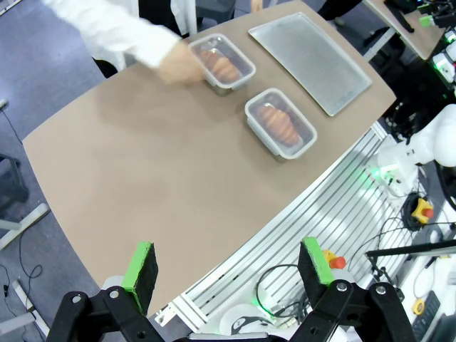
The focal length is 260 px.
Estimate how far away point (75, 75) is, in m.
1.60
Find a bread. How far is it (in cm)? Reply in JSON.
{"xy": [276, 120], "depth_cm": 67.7}
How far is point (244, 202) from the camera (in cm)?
64.0
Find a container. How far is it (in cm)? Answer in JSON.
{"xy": [273, 99], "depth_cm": 70.1}
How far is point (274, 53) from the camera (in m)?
0.80
